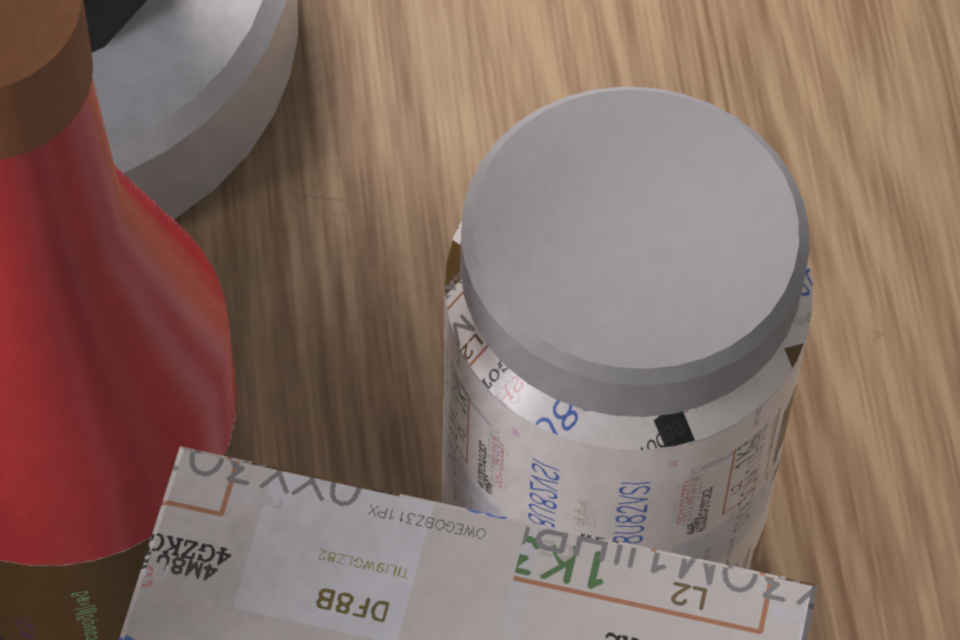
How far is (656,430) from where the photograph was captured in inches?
20.32

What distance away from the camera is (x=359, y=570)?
0.421 m

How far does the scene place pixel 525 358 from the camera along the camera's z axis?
0.508m

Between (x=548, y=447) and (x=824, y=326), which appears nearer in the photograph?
(x=548, y=447)

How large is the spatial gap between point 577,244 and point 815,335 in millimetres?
158

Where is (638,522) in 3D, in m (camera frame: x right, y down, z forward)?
(0.028, 0.036, 0.541)

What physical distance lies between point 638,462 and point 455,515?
101mm

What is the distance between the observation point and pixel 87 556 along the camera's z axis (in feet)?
1.652

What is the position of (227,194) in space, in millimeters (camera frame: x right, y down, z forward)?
(-55, -27, 676)

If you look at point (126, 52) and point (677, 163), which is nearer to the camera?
point (677, 163)

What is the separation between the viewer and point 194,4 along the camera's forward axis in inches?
25.90

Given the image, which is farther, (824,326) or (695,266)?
(824,326)

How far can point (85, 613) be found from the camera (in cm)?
52.2

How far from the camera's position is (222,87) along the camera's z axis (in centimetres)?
65.0

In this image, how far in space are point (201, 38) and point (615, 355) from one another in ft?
0.601

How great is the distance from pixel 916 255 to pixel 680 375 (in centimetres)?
18.1

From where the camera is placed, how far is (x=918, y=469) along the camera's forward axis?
0.645m
